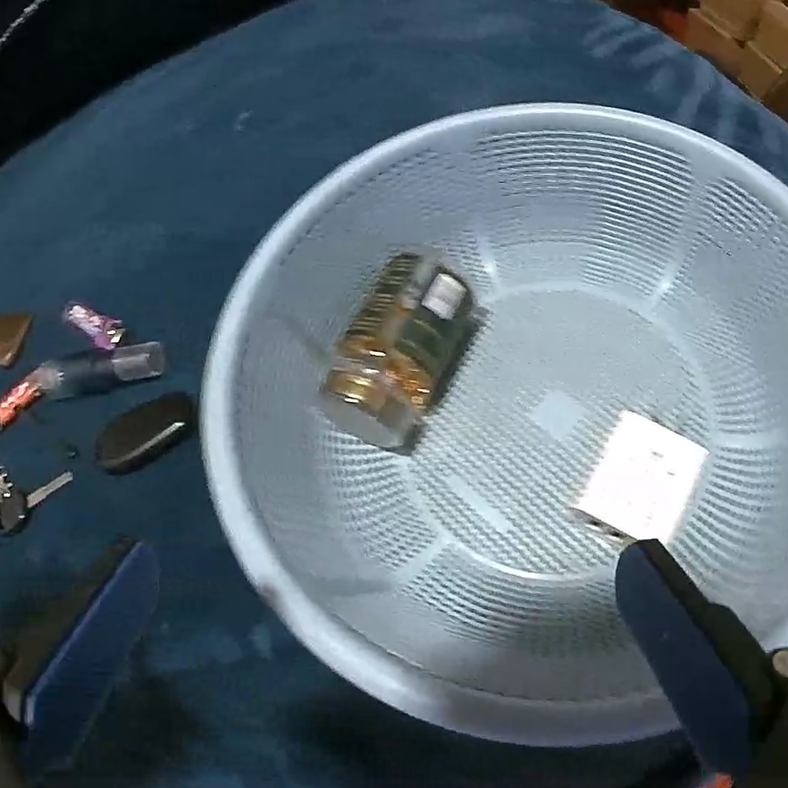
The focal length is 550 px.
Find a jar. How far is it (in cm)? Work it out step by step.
Location: (400, 350)
Opposite edges: (353, 432), (448, 270)
Apparent size = sqrt((448 - 353)^2 + (432 - 270)^2) = 188 px
Real size: about 8.3 cm
Distance = focal length * real size / apparent size = 550 * 8.3 / 188 = 24.3 cm
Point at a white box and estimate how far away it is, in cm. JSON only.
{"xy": [641, 480], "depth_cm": 18.9}
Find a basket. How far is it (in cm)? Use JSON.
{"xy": [244, 328], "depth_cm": 21.2}
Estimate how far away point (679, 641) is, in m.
0.077
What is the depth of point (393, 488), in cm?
24.0
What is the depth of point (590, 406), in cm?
23.6
